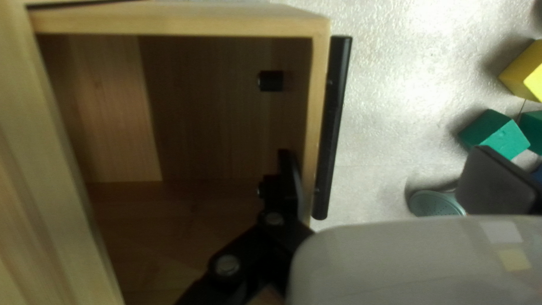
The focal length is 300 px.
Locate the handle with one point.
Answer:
[334, 113]

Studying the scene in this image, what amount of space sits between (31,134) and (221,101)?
0.527 ft

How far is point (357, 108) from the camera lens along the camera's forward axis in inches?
10.82

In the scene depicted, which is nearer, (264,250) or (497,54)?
(264,250)

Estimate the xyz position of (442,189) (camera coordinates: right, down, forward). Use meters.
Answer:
(0.187, 0.038, 0.327)

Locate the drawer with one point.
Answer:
(317, 95)

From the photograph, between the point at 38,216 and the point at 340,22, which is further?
the point at 340,22

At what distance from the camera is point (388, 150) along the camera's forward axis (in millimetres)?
299

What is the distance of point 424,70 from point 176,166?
0.234m

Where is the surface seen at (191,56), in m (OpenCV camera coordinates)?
(-0.059, -0.075, 0.232)

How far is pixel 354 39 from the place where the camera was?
0.809 feet

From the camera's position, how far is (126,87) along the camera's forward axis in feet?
0.779

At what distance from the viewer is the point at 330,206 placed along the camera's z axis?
0.325 meters

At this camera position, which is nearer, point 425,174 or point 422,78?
point 422,78

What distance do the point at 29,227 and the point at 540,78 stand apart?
342 millimetres

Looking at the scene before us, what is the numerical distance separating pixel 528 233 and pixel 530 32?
26.8 cm

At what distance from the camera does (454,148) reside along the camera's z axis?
11.97 inches

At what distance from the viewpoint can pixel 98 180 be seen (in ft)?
0.886

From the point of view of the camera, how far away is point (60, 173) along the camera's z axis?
10.7cm
